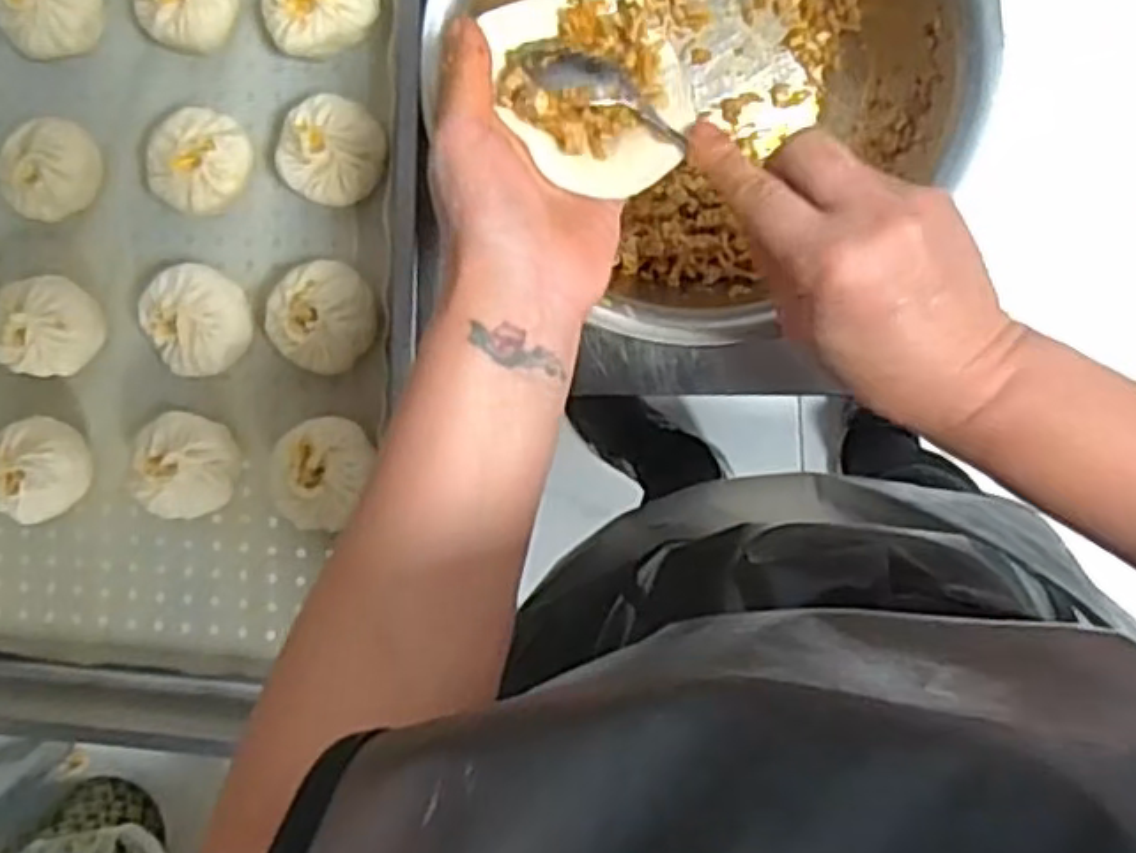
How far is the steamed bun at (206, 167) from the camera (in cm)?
58.8
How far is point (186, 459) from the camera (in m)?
0.572
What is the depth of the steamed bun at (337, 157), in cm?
57.4
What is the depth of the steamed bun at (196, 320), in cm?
58.7
